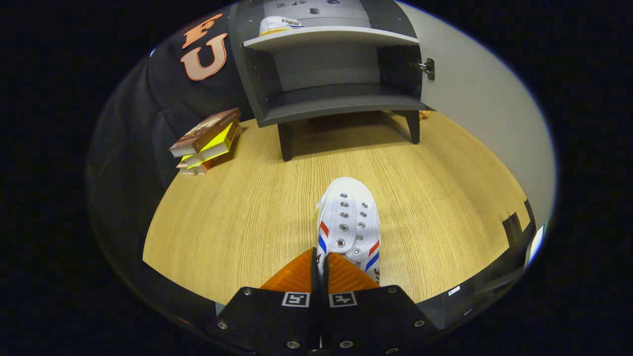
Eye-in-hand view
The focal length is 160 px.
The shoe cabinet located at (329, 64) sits 38.0 centimetres from the camera.
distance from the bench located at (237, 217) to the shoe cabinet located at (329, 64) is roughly 55.7 centimetres
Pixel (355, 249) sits 14.0 centimetres from the camera.
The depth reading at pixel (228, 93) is 55.6 centimetres.
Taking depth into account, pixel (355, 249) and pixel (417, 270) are 12.3 centimetres apart.
